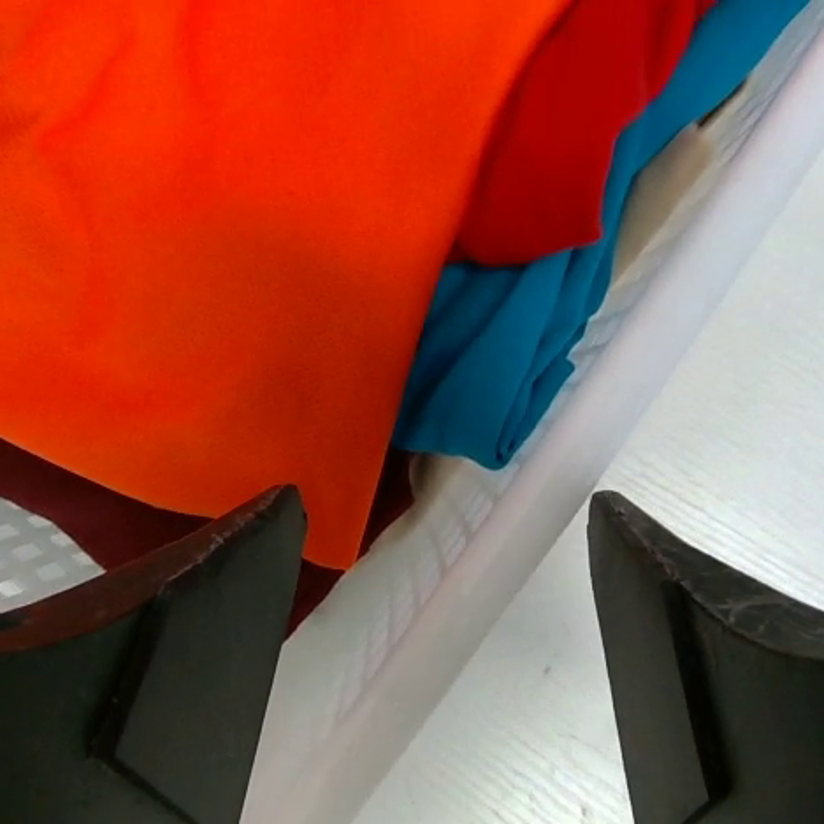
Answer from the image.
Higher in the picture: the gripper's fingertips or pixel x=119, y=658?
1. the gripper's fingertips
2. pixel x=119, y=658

1. the gripper's fingertips

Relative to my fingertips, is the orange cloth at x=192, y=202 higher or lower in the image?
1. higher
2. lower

1. higher

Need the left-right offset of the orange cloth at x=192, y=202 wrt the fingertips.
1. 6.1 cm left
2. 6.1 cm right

1. 6.1 cm left

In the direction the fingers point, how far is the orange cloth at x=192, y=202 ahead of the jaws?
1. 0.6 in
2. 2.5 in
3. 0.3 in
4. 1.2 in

2. 2.5 in

